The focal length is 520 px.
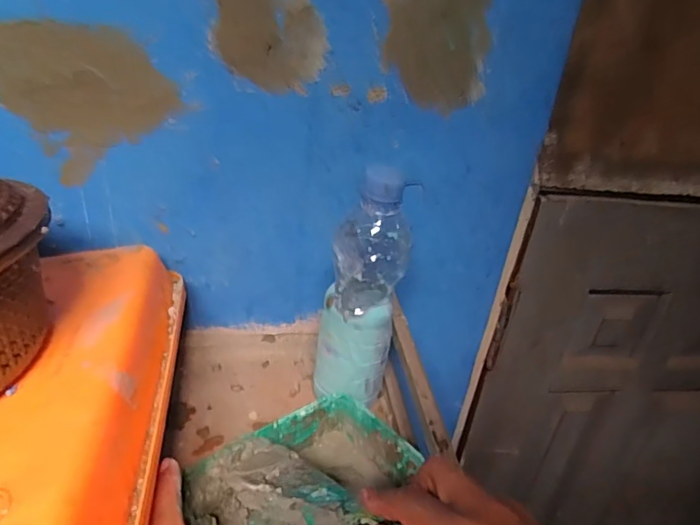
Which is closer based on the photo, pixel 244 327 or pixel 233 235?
pixel 233 235

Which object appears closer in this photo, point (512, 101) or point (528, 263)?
point (512, 101)

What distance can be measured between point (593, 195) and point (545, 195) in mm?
56

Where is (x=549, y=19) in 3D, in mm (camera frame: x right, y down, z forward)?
(169, -205, 447)

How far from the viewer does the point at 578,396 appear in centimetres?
74.3

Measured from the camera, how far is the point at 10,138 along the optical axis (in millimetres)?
438

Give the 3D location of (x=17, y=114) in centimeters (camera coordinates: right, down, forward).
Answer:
(-26.5, -11.8, 43.1)

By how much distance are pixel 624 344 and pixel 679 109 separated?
0.32 metres

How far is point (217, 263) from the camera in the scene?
52.3 centimetres

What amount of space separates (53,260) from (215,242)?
0.450ft

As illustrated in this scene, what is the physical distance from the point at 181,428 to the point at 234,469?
0.430 feet

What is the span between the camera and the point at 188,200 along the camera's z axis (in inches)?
19.21

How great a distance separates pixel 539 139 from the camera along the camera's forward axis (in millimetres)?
503

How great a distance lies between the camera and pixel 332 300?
446 millimetres

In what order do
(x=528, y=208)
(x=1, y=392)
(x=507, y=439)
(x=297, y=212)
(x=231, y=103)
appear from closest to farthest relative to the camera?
(x=1, y=392)
(x=231, y=103)
(x=297, y=212)
(x=528, y=208)
(x=507, y=439)

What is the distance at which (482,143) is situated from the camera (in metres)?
0.50

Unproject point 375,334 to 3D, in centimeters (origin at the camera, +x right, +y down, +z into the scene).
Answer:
(2.2, 6.2, 44.2)

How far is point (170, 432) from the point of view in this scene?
46.7 cm

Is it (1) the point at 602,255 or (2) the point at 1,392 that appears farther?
(1) the point at 602,255

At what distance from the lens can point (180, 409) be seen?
0.49 m

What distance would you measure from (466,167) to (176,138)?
26.6 cm

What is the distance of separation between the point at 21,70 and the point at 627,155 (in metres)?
0.56

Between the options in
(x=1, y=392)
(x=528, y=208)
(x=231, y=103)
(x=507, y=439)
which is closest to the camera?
(x=1, y=392)
